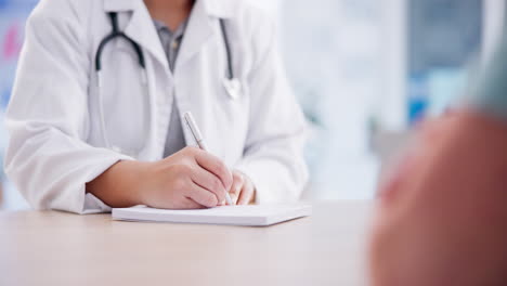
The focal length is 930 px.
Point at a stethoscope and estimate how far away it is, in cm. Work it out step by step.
Position in the image: (116, 33)
Endpoints: (95, 64), (232, 67)
Apparent size = √((232 - 95)² + (67 - 64)²) = 137 px
Real size ≈ 21.3 cm
Distance = focal length × real size / apparent size = 930 × 21.3 / 137 = 144.6 cm
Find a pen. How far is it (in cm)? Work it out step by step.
Position in the image: (200, 141)
Endpoints: (186, 112), (231, 205)
Apparent size = √((231 - 186)² + (205 - 112)²) = 103 px
Real size ≈ 13.0 cm
Distance = focal length × real size / apparent size = 930 × 13.0 / 103 = 117.4 cm
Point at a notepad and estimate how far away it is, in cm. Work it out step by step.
Position in the image: (217, 215)
Endpoints: (113, 215), (310, 212)
Apparent size = √((310 - 113)² + (215 - 212)²) = 197 px
Real size ≈ 21.8 cm
Distance = focal length × real size / apparent size = 930 × 21.8 / 197 = 102.9 cm
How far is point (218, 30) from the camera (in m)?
1.460
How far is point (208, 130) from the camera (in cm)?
140.1
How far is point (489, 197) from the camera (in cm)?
59.4
